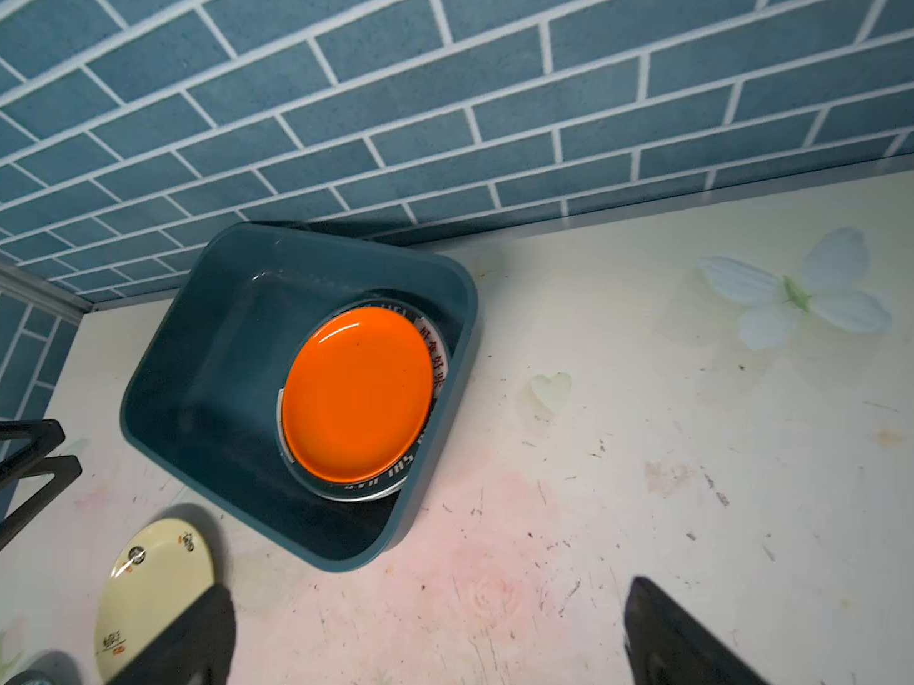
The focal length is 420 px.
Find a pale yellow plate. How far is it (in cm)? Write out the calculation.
Pixel: (159, 577)
Opposite edges: (95, 633), (199, 535)
Span in the image = sqrt((199 - 95)^2 + (633 - 535)^2) = 143 px
True span ≈ 13.9 cm
Depth = focal length * true span / span in the image = 420 * 13.9 / 143 = 40.8 cm
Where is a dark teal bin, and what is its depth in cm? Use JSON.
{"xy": [272, 277], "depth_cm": 52.0}
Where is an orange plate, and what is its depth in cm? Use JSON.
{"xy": [359, 379], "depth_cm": 40.0}
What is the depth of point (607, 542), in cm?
30.6
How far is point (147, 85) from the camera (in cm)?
33.9
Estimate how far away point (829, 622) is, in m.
0.250
